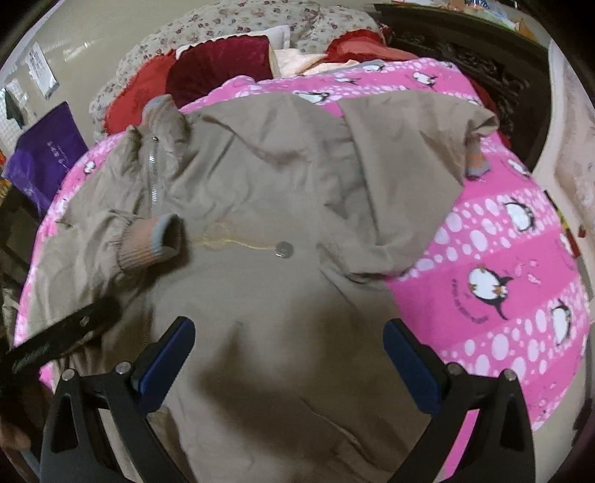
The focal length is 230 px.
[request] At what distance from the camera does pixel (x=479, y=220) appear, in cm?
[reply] 17.6 centimeters
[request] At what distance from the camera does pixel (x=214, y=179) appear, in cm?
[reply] 22.4 centimeters
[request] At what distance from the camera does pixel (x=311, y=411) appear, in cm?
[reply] 12.0 centimeters
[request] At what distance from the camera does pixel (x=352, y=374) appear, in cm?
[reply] 13.4 centimeters
